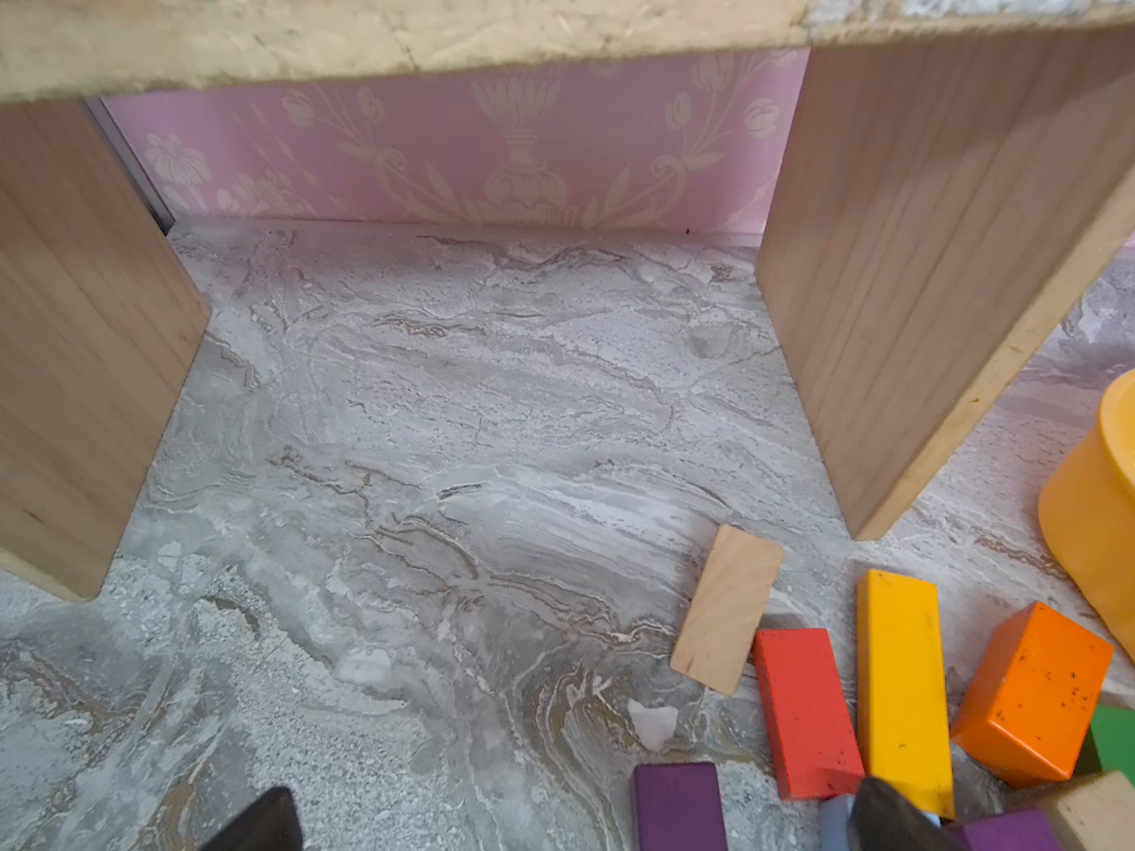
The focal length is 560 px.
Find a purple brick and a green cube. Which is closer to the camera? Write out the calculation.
Purple brick: pixel (679, 819), depth ≈ 19.2 cm
Green cube: pixel (1128, 743), depth ≈ 21.3 cm
Compare the depths: 19.2 < 21.3
Answer: purple brick
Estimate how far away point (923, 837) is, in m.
0.078
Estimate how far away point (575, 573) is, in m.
0.273
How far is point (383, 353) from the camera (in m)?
0.357
